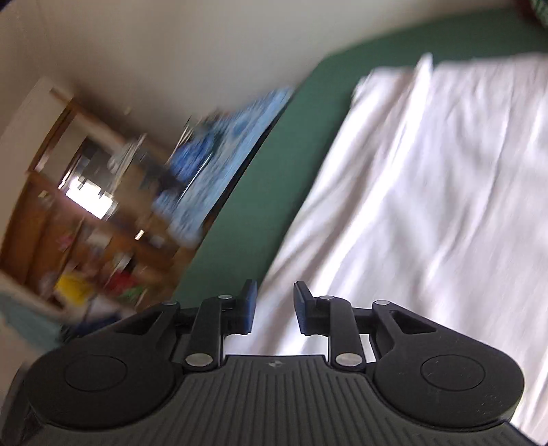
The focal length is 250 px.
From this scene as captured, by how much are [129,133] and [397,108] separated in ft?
6.871

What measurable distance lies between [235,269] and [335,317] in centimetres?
23.5

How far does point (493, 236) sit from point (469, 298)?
4.3 cm

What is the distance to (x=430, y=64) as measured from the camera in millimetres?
237

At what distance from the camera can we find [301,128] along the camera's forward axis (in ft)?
1.265

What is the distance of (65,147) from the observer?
2083mm

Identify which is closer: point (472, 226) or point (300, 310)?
point (300, 310)

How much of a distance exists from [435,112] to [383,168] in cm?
8.6

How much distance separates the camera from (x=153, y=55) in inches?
30.99

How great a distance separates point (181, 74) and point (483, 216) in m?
1.077

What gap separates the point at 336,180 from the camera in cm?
25.4

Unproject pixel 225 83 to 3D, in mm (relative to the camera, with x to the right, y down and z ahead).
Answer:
(-182, -508, 816)

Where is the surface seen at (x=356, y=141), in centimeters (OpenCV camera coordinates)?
(9.0, -9.1, 26.3)

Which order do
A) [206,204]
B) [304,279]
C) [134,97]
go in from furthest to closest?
[134,97] > [206,204] > [304,279]

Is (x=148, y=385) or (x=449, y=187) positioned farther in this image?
(x=449, y=187)

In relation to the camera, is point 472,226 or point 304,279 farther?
point 304,279

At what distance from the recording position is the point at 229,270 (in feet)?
1.023

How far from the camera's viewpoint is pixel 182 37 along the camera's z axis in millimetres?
653

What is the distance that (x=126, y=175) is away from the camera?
1.099m

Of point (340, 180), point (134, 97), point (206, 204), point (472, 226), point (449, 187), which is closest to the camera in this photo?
point (472, 226)

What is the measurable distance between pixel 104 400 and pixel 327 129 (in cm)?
35.3

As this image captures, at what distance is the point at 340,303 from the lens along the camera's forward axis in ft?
0.293

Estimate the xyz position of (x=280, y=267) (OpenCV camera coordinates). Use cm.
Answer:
(0.5, 4.1, 23.7)
